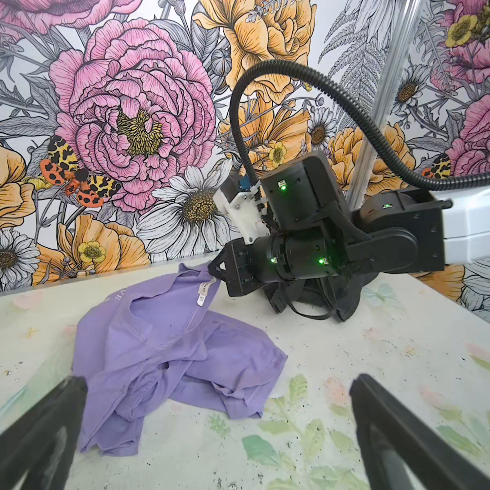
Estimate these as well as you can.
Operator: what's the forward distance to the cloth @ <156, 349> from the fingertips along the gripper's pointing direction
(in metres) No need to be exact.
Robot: Approximately 0.22m.
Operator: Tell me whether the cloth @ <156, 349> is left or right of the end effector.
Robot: Left, no doubt.
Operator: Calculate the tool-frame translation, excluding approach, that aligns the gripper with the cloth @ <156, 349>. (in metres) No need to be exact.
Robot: You'd move 0.09m to the left and 0.22m down.
